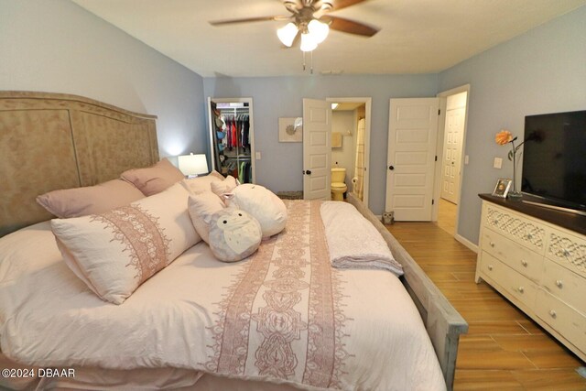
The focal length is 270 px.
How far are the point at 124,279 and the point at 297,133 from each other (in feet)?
11.9

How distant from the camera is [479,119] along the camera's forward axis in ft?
10.7

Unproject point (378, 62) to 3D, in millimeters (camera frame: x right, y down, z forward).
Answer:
(1135, -1760, 3570)

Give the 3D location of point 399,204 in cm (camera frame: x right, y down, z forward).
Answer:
(180, 15, 454)

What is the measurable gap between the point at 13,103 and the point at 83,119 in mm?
377

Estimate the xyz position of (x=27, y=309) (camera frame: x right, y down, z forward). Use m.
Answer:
(-1.07, 0.46, 1.09)

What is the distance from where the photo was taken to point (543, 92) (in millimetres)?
2391

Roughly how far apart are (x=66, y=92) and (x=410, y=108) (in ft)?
13.8

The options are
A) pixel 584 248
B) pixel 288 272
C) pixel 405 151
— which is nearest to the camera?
pixel 288 272

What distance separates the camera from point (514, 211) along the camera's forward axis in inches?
84.9

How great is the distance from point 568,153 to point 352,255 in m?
1.88

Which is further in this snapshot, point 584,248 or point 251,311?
point 584,248

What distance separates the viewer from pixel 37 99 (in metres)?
1.58

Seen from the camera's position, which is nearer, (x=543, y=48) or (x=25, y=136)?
(x=25, y=136)

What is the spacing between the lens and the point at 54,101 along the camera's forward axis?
166cm

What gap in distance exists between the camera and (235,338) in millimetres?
1048

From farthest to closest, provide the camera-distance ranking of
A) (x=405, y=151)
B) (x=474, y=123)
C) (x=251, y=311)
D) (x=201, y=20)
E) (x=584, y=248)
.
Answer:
(x=405, y=151) > (x=474, y=123) > (x=201, y=20) > (x=584, y=248) > (x=251, y=311)

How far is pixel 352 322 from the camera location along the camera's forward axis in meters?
1.03

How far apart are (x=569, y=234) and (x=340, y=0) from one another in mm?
2062

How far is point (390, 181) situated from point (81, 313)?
4264 mm

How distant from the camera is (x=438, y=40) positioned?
2.79m

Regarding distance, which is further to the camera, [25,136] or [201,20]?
[201,20]

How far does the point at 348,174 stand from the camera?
252 inches
